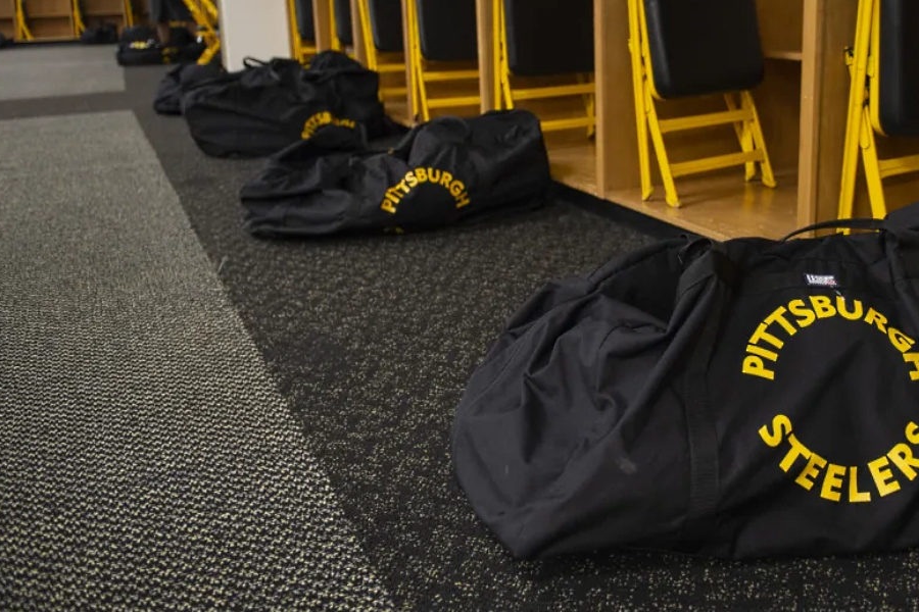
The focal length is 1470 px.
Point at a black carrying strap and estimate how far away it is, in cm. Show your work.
Position in the image: (697, 388)
Edges: (697, 540), (712, 244)
Size in pixels = √((712 - 697)² + (540 - 244)²) = 296 px
Real size ≈ 39.7 cm
Distance = focal length · real size / size in pixels = 1470 · 39.7 / 296 = 197.2 cm
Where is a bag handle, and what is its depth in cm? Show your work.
Position in the image: (838, 224)
Edges: (779, 239), (884, 221)
Size in pixels = √((884 - 779)² + (239 - 221)²) = 107 px
Real size ≈ 15.9 cm
Distance = focal length · real size / size in pixels = 1470 · 15.9 / 107 = 218.4 cm
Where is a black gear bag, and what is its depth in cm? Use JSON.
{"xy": [790, 394], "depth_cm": 198.9}
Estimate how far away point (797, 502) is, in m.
1.97
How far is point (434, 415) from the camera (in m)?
2.40
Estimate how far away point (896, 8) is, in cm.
269.1
